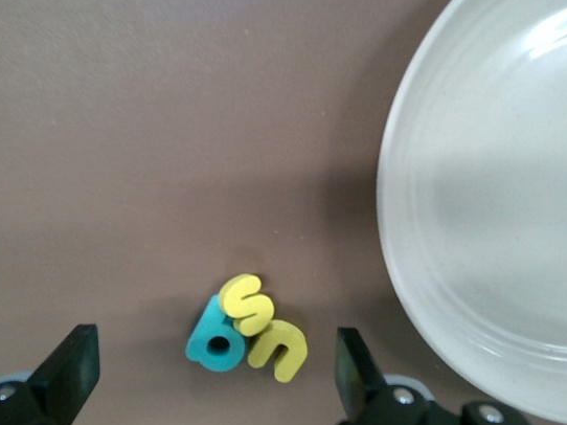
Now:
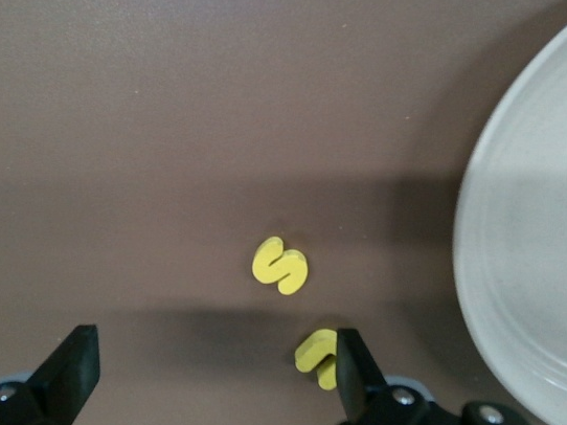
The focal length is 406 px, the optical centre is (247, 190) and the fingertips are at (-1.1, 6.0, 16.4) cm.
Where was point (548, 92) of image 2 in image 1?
[453, 71]
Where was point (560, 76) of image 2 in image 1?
[460, 54]
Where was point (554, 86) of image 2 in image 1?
[457, 64]
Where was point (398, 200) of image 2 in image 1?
[326, 196]
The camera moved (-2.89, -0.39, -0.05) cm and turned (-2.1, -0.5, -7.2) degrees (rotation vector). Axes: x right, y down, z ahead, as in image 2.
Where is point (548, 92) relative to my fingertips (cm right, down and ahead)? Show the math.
In image 1: (453, 71)
Lens distortion: small
Without the rotation = (453, 71) rotated by (2.1, 0.5, 7.2) degrees = (474, 82)
Shift in x = 474 - 548 = -74 px
Pixels from centre = 474 - 247 = 227 px
Depth = (focal length × move right - pixels from centre × move ahead) / shift = (406 × (-2.89) - 227 × (-0.05)) / (-74) = (-1173.34 - (-11.35)) / (-74) = -1161.99 / (-74) = 15.7 cm
Right of the camera ≈ 11.8 cm
Down from the camera ≈ -3.8 cm
From the fingertips = (right, down, depth) - fingertips = (11.8, -3.8, 15.7) - (-1.1, 6.0, 16.4) = (12.9, -9.8, -0.7) cm
Between the fingers? no
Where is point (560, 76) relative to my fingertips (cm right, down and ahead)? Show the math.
In image 1: (460, 54)
Lens distortion: small
Without the rotation = (460, 54) rotated by (2.1, 0.5, 7.2) degrees = (484, 65)
Shift in x = 484 - 560 = -76 px
Pixels from centre = 484 - 247 = 237 px
Depth = (focal length × move right - pixels from centre × move ahead) / shift = (406 × (-2.89) - 237 × (-0.05)) / (-76) = (-1173.34 - (-11.85)) / (-76) = -1161.49 / (-76) = 15.3 cm
Right of the camera = (x - centre x) × depth / focal length = (560 - 247) × 15.3 / 406 = 11.8 cm
Down from the camera = (y - centre y) × depth / focal length = (76 - 190) × 15.3 / 406 = -4.3 cm
From the fingertips = (right, down, depth) - fingertips = (11.8, -4.3, 15.3) - (-1.1, 6.0, 16.4) = (12.9, -10.3, -1.1) cm
Between the fingers? no
